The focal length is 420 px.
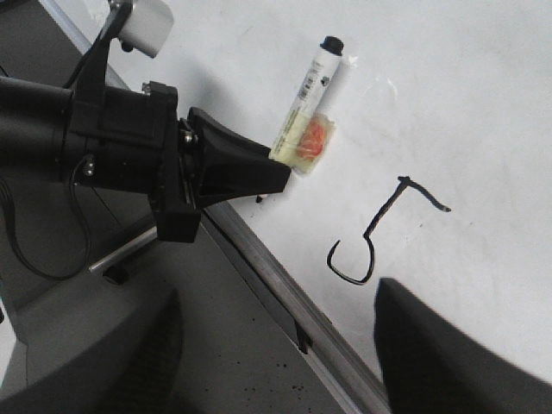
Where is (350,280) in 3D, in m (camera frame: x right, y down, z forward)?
(0.049, 0.056, 0.288)

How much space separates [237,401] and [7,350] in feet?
2.838

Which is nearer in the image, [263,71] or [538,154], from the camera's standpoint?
[538,154]

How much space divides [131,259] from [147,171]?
120.3 cm

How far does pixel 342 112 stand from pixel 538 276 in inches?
5.92

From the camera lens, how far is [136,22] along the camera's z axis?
0.732ft

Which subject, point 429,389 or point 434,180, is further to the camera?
point 434,180

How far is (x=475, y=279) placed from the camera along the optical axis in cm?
23.7

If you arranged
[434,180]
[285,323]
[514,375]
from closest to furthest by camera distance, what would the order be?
[514,375]
[434,180]
[285,323]

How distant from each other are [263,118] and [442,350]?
0.277 meters

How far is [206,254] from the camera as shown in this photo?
1.335 metres

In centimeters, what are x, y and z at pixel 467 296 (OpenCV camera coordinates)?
(10.7, 5.6, 24.0)

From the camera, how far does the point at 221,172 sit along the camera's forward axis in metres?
0.276

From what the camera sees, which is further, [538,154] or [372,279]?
[372,279]

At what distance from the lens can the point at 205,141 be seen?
267 mm

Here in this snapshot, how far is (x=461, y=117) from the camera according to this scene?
0.239 meters

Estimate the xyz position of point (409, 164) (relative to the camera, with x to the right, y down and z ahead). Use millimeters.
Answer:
(80, -21, 259)

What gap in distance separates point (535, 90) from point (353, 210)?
0.123m

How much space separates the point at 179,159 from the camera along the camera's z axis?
265mm

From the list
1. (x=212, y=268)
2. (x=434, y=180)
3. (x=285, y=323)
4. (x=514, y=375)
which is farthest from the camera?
(x=212, y=268)

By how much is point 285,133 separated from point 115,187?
11.6 centimetres

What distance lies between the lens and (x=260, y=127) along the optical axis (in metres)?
0.338

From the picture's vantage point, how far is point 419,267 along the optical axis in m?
0.258
